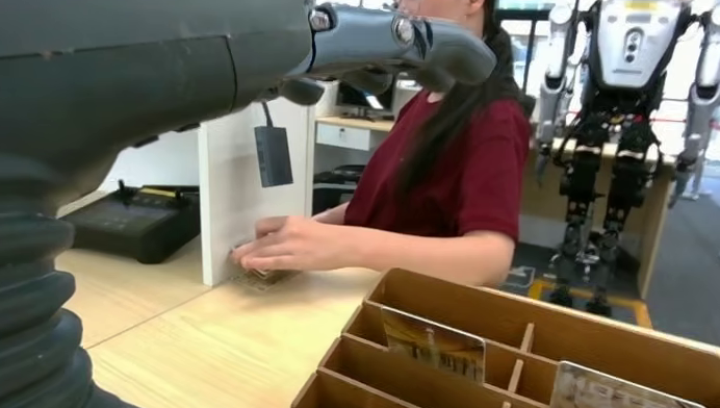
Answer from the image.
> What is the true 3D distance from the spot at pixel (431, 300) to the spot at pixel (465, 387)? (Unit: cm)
About 6.5 centimeters.
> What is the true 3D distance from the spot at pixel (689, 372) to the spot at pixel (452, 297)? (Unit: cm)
About 12.7 centimeters.
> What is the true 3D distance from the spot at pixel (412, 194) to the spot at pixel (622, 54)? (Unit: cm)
About 137.3 centimeters.
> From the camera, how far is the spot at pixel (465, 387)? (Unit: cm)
Somewhere near 23.0 centimeters.
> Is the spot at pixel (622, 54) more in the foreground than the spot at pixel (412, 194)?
no
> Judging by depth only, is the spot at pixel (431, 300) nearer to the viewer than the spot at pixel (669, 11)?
yes
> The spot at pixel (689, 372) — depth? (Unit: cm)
It's about 22.2 centimeters away.
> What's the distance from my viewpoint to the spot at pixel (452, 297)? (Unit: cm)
Somewhere near 27.8 centimeters.
